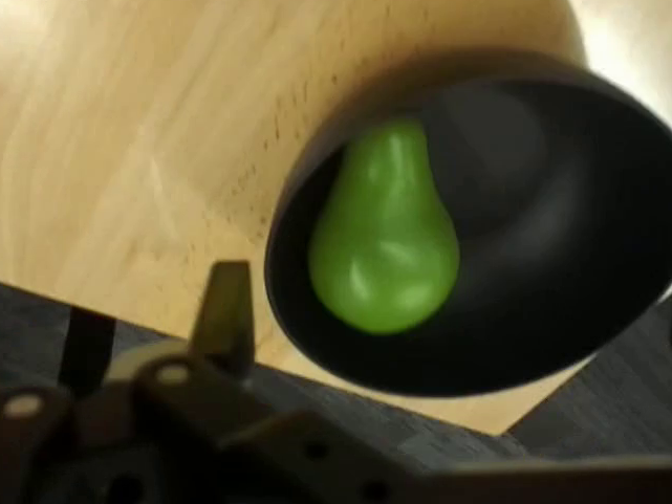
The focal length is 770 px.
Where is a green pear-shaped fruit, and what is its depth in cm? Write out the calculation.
Location: (385, 241)
Edges: (309, 252), (445, 211)
Span in the image = √((445 - 309)² + (252 - 211)²) = 142 px
Real span ≈ 5.7 cm
Distance = focal length · real span / span in the image = 770 · 5.7 / 142 = 30.9 cm
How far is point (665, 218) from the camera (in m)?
0.31
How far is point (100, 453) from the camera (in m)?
0.10
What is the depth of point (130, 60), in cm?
29.5
